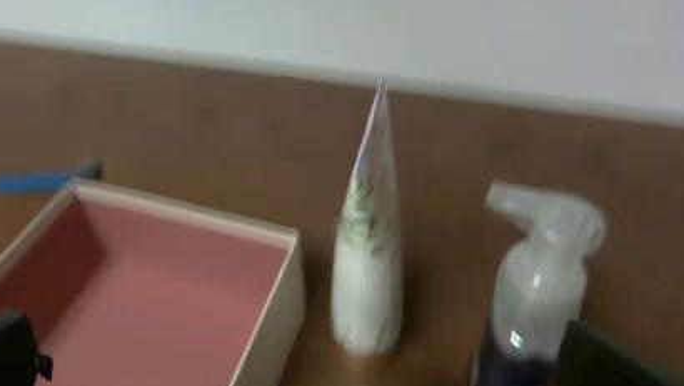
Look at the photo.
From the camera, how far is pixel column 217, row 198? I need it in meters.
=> 0.513m
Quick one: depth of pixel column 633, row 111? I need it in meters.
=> 0.590m
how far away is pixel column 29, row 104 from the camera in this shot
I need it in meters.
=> 0.622m
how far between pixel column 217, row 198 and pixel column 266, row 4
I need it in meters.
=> 0.246m
